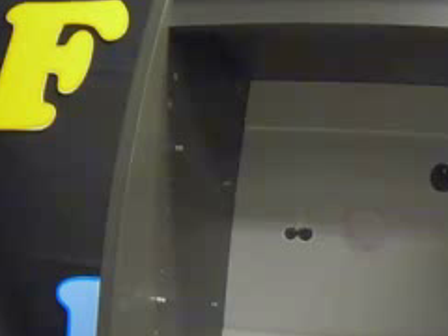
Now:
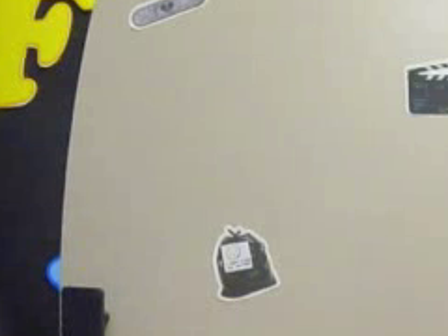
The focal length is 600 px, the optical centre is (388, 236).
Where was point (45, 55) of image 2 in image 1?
[65, 81]
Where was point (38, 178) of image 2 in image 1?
[51, 196]
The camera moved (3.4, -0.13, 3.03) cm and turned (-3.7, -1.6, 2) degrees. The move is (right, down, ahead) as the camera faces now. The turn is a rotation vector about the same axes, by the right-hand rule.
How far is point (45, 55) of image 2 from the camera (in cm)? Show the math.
Match in image 1: (65, 81)
Lens distortion: too large to triangulate
Estimated depth ~ 78.9 cm
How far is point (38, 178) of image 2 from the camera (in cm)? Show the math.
Match in image 1: (51, 196)
Lens distortion: too large to triangulate
Estimated depth ~ 77.0 cm
